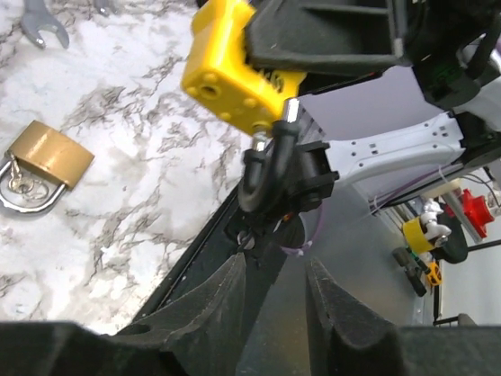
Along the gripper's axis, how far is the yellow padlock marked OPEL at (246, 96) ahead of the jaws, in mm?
37 mm forward.
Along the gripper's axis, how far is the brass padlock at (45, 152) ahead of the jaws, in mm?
202 mm forward.
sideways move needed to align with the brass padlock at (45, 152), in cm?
From here, 25 cm to the left.
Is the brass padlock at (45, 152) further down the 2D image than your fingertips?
No.
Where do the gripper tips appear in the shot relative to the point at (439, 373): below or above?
In the shot, the gripper tips are above the point at (439, 373).
